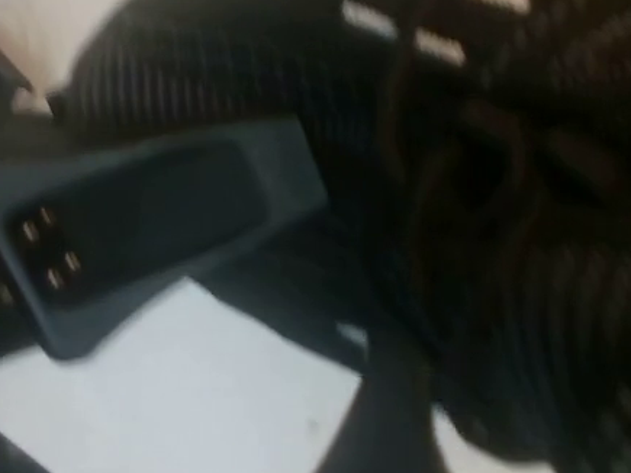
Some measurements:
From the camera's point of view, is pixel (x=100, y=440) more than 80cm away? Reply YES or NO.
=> NO
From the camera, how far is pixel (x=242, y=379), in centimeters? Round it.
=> 55cm
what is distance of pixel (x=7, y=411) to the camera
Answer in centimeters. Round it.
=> 70cm
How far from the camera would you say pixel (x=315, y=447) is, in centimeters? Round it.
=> 51cm
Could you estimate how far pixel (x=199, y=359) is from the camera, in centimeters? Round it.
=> 58cm
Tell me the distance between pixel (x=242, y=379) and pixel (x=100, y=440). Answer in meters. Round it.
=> 0.15m
